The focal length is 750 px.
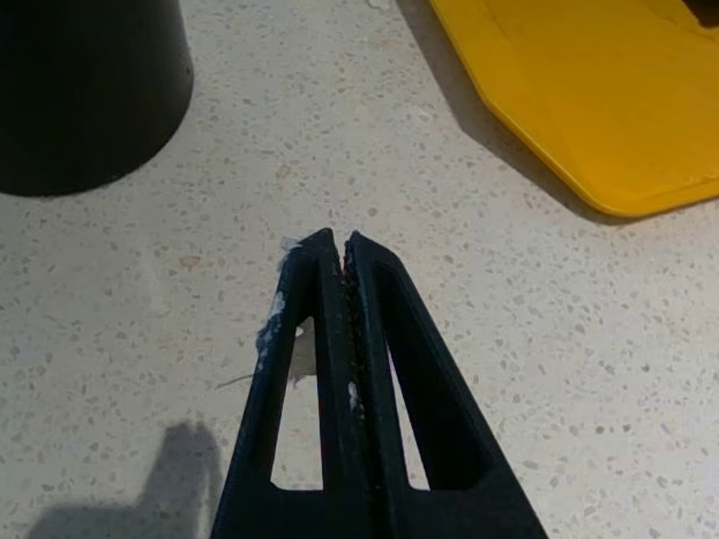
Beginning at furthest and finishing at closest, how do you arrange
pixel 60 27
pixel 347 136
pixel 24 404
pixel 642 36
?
1. pixel 642 36
2. pixel 347 136
3. pixel 24 404
4. pixel 60 27

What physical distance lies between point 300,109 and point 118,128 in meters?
0.096

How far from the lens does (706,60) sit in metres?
0.412

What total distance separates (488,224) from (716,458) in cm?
13.5

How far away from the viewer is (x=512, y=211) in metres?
0.357

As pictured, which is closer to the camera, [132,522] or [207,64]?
[132,522]

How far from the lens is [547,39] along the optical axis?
40.8 cm

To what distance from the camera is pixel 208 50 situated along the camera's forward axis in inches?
15.08

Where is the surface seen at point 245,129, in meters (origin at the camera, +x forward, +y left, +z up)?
(0.362, 0.058, 0.069)

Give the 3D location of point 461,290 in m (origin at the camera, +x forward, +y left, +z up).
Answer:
(0.335, -0.043, -0.009)

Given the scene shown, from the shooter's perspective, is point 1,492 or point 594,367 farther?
point 594,367

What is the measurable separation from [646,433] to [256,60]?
254 mm

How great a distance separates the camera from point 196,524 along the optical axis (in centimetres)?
27.4

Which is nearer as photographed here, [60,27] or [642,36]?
[60,27]

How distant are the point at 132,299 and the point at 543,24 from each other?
0.263m

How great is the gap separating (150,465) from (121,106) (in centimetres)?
15.1

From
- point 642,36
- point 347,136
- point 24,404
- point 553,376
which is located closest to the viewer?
point 24,404

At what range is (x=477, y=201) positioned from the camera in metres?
0.358

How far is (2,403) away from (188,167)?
13.6 centimetres

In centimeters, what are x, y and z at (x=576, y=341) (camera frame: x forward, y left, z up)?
(33.0, -9.1, -3.1)

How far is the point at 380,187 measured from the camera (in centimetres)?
35.5

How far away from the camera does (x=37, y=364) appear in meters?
0.295

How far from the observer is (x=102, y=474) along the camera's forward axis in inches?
10.94
